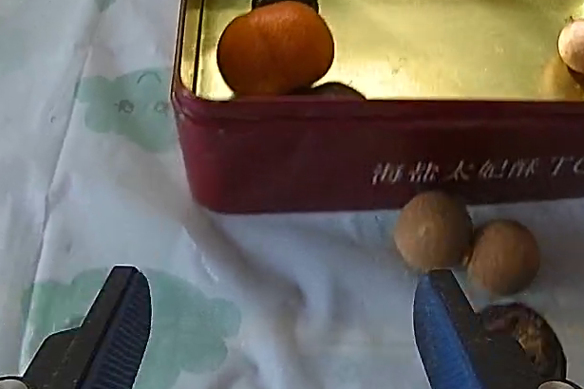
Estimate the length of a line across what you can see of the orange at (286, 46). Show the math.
Physical size ≈ 4.1 cm
Opposite edges: (217, 67), (330, 33)
Size in the image = √((330 − 217)² + (67 − 33)²) = 118 px
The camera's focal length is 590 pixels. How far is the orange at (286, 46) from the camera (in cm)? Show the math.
Depth = focal length × physical size / size in the image = 590 × 4.1 / 118 = 20.5 cm
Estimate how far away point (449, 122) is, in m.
0.161
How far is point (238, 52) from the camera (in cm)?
19.8
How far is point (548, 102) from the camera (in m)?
0.157
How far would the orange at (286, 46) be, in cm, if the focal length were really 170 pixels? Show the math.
Depth = focal length × physical size / size in the image = 170 × 4.1 / 118 = 5.9 cm
